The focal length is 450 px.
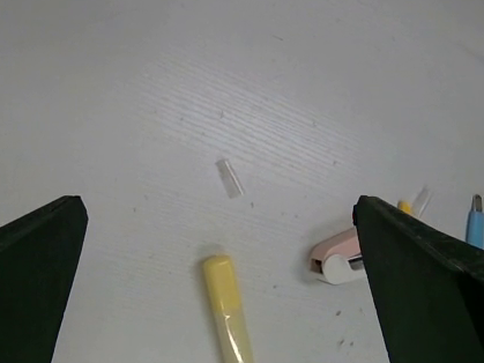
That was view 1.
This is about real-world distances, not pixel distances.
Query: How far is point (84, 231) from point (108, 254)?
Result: 19.7 cm
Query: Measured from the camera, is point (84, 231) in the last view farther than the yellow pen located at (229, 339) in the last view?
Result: no
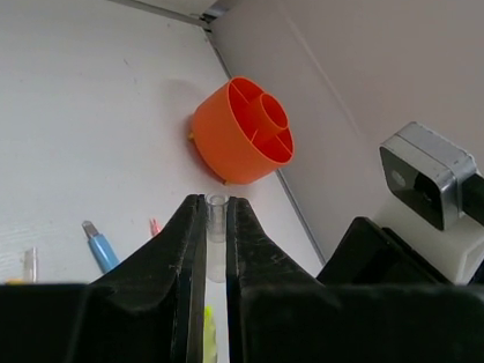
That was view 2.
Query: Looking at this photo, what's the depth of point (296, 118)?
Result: 89.0 cm
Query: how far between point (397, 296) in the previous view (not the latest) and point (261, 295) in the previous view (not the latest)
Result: 28.0 cm
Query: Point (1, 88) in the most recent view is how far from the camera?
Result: 45.9 cm
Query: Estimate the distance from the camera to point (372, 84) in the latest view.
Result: 80.6 cm
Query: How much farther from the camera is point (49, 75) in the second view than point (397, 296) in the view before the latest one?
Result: 40.0 cm
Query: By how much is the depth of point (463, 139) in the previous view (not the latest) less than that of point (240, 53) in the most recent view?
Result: 46.7 cm
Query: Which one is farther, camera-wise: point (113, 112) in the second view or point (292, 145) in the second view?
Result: point (292, 145) in the second view
